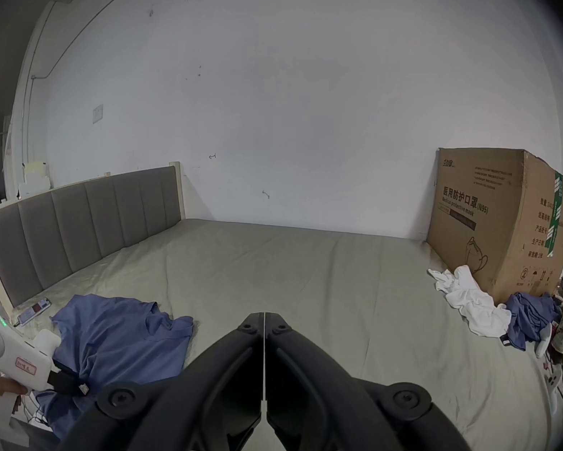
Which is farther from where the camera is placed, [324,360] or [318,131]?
[318,131]

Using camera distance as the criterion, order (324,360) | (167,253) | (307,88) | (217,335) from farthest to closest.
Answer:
(307,88) → (167,253) → (217,335) → (324,360)

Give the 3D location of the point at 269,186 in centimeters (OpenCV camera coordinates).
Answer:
(-6.4, -21.4, 111.6)

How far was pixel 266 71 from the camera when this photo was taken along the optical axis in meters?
0.912

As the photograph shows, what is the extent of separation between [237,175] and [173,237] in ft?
1.631

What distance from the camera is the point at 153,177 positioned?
0.981 meters

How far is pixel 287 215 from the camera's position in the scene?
114.3 centimetres

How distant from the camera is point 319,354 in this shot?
69 millimetres

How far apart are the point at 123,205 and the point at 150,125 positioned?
74.9 centimetres

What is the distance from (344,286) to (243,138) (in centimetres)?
91.2

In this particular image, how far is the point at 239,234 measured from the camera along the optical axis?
99.4 centimetres

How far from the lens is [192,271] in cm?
64.7

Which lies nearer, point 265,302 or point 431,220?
point 265,302

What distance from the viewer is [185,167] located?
120.0cm

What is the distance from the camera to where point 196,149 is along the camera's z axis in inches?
45.11

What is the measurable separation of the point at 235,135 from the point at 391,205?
3.064ft

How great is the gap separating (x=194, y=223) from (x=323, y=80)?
1.086 m

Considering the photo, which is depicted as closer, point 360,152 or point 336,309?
point 336,309

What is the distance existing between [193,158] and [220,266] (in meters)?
0.815

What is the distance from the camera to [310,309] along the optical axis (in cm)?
49.0

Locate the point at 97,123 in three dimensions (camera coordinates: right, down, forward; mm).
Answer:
(-1747, -1021, 1264)

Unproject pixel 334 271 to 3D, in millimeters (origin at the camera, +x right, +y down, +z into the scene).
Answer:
(184, 154, 676)

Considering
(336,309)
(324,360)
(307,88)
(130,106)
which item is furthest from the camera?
(130,106)
